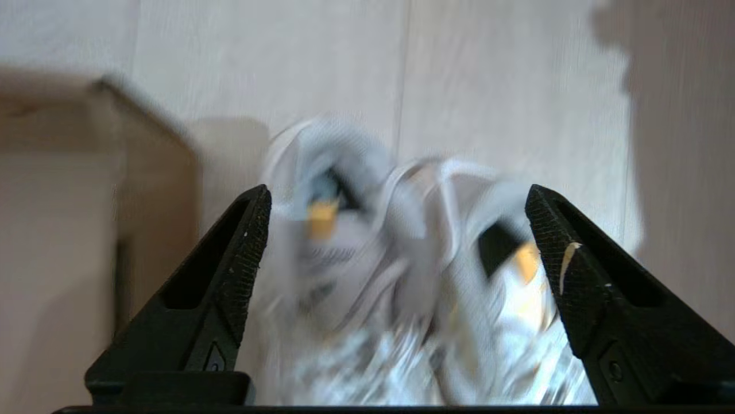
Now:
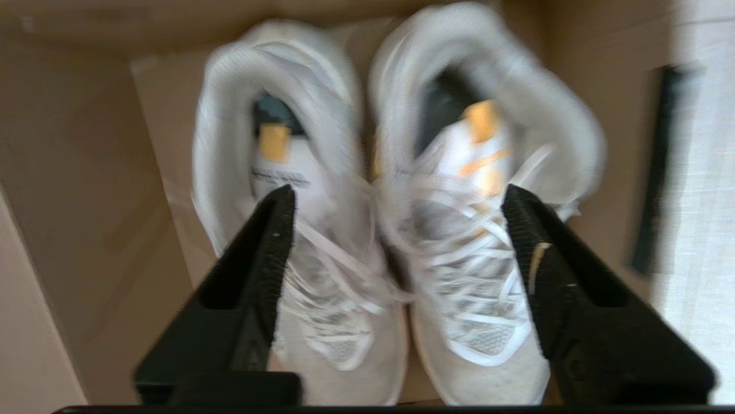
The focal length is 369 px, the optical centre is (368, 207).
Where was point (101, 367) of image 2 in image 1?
out of view
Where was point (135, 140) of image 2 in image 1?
out of view
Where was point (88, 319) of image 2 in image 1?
out of view
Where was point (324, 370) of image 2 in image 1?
out of view
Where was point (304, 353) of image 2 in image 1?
out of view
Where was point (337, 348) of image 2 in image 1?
out of view
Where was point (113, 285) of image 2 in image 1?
out of view
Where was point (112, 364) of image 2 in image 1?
out of view
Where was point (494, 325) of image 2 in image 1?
out of view
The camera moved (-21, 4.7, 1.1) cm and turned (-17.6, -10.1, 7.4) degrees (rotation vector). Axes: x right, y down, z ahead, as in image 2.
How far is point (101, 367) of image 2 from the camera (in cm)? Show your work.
Match in image 1: out of view, so can't triangulate
Estimated depth ≈ 22.1 cm
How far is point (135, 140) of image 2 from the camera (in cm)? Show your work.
Match in image 1: out of view, so can't triangulate
Estimated depth ≈ 27.1 cm
